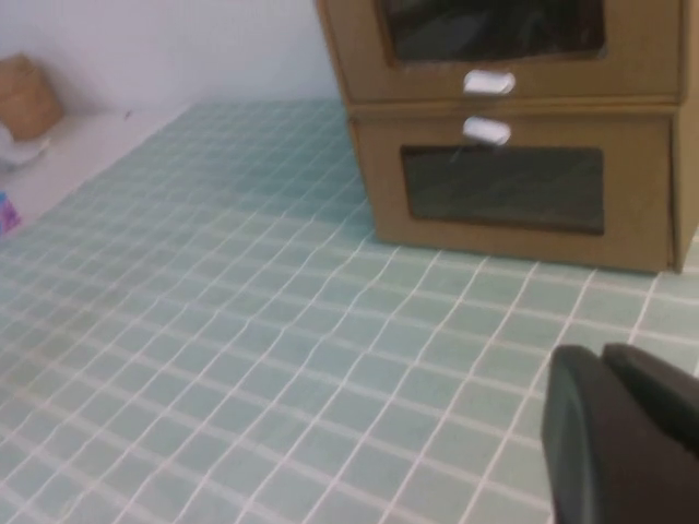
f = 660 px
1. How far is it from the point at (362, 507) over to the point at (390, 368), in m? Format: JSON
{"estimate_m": 0.126}
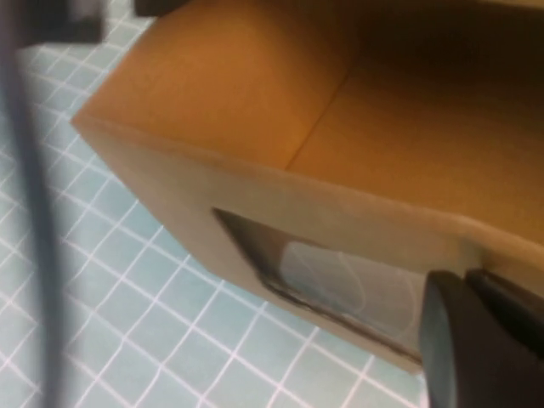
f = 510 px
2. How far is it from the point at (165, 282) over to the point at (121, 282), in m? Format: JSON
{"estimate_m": 0.048}
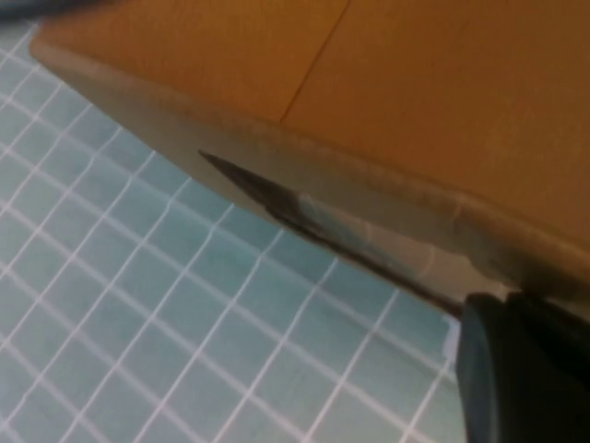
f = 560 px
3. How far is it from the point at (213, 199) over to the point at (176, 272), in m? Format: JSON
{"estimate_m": 0.066}
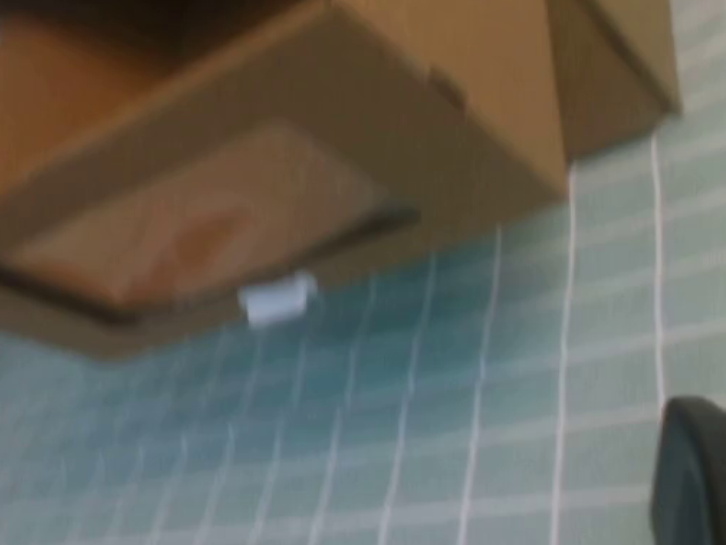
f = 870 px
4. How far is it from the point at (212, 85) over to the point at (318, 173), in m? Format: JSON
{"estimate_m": 0.057}
